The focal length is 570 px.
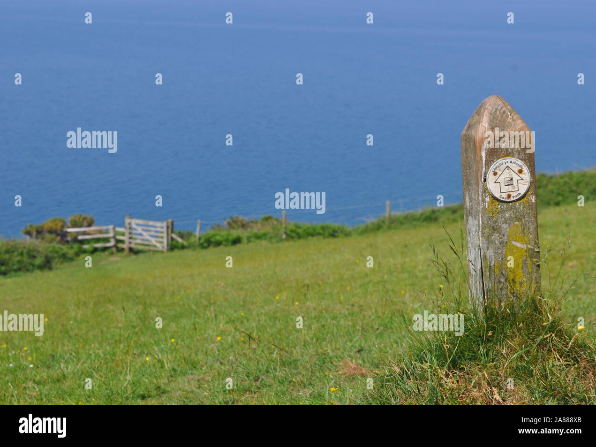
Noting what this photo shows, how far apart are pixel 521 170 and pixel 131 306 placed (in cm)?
898

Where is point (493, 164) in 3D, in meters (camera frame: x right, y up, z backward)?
(1.54, 0.46, -4.48)

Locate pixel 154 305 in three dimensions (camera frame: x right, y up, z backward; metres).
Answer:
(-2.79, -1.58, -11.01)

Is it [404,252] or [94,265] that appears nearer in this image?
[404,252]

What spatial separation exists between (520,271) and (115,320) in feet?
23.9

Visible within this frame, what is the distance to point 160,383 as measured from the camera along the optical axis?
580 cm

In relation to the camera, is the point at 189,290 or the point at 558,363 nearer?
the point at 558,363

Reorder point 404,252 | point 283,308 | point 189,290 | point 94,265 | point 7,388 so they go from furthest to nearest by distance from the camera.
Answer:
point 94,265 > point 404,252 > point 189,290 > point 283,308 > point 7,388

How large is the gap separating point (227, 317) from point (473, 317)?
4897mm

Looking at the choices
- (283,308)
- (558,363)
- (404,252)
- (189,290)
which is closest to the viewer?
(558,363)

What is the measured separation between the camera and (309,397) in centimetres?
466

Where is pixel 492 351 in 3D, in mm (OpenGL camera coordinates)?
(1405, -924, -4085)

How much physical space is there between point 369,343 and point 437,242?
39.2ft

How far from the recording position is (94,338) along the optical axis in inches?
332

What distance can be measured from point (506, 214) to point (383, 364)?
1.72 metres

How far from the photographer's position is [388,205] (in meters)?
29.9

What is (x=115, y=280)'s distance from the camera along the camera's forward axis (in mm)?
18507

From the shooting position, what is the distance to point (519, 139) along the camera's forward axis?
4525 mm

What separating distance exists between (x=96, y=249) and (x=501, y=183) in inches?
1347

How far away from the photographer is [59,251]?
3211 centimetres

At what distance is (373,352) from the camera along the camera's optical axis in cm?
587

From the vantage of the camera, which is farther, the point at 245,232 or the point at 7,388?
the point at 245,232

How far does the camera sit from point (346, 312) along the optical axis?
26.7ft
